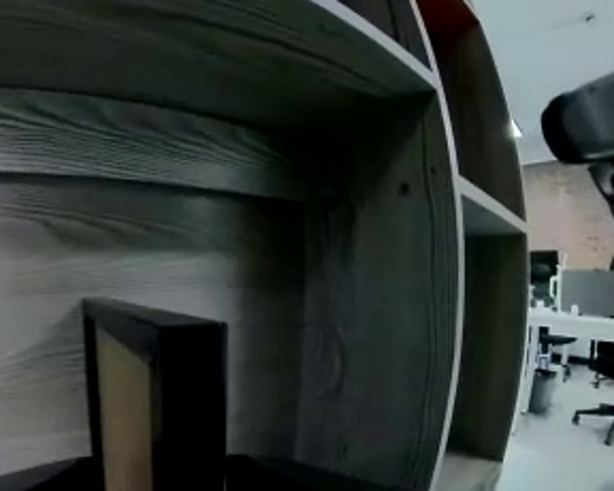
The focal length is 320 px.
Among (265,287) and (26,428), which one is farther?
(265,287)

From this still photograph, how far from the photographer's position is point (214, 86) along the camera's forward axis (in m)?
0.190

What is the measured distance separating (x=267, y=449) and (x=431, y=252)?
0.195m

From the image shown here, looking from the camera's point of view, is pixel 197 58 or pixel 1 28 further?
pixel 197 58

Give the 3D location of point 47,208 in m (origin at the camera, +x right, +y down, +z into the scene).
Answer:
(-0.138, -0.027, 0.140)

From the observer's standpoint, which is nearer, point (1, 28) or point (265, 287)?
point (1, 28)

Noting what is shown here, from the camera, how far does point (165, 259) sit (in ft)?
0.631

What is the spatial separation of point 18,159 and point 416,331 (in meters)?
0.262

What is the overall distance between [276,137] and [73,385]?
23.5 centimetres

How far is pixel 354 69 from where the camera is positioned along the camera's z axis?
189mm

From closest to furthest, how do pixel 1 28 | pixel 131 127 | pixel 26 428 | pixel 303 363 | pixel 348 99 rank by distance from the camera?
pixel 1 28, pixel 26 428, pixel 131 127, pixel 348 99, pixel 303 363

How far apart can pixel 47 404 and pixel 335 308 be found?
219 millimetres

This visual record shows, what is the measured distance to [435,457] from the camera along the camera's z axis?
0.627 ft

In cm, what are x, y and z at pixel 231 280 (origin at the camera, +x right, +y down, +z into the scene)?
(-5.3, 2.5, 22.9)

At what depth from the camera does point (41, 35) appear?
0.341 ft

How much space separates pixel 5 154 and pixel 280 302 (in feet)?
0.722

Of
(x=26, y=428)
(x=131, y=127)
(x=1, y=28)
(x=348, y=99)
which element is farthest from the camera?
(x=348, y=99)

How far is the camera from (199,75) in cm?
17.5

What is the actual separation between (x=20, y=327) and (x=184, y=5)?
0.592 feet

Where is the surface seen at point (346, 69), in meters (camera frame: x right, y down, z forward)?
(0.027, -0.099, 0.188)

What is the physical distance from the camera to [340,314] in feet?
0.859

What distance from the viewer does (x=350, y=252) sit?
26.2 cm

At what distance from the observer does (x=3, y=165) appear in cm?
12.2
